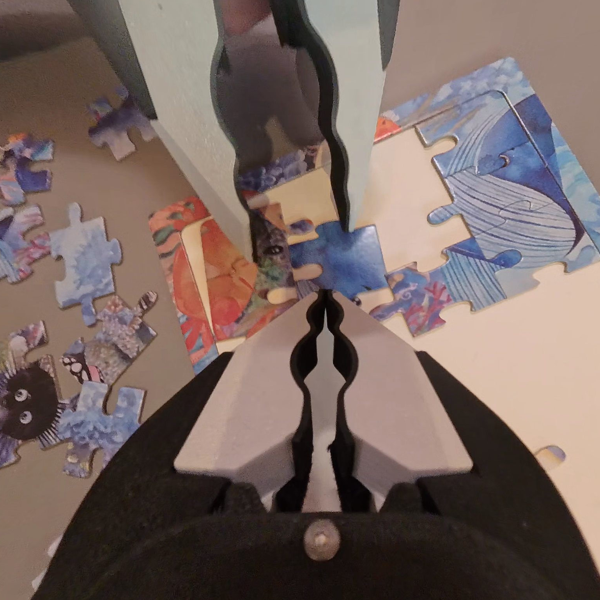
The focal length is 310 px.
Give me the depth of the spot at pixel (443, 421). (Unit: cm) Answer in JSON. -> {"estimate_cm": 6.9}
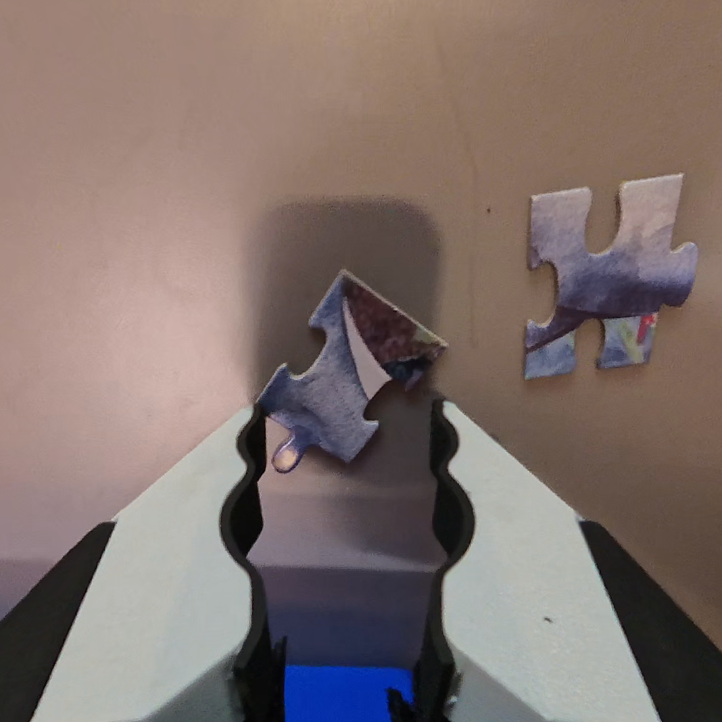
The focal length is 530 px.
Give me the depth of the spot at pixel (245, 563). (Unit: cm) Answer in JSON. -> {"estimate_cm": 8.1}
